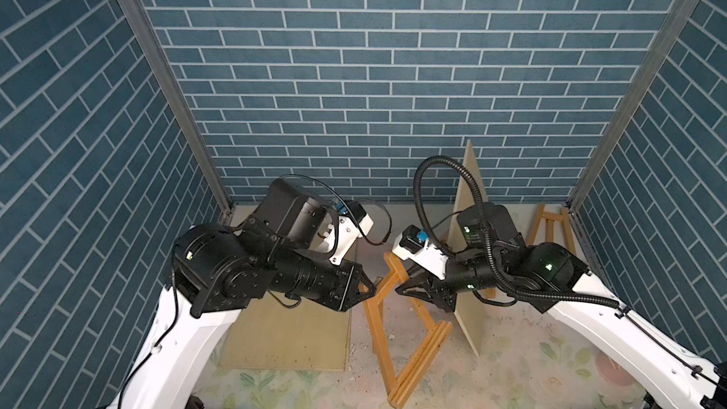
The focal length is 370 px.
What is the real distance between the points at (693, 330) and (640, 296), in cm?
17.9
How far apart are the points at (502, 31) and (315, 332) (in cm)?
85.1
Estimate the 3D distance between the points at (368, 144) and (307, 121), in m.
0.187
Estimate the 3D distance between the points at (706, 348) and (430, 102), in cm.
83.6
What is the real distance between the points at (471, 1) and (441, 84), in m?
0.197
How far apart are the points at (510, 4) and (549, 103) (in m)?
0.296
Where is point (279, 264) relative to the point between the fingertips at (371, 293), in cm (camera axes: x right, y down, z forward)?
-9.7, -5.5, -14.8
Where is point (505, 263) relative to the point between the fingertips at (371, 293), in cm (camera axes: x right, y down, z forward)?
18.5, -5.1, -6.8
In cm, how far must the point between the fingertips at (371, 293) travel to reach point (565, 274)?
27.2
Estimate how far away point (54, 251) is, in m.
0.614
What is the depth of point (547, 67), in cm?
91.6
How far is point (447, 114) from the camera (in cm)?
101.4
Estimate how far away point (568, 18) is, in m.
0.832
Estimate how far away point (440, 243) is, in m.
0.548
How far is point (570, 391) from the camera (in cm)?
86.3
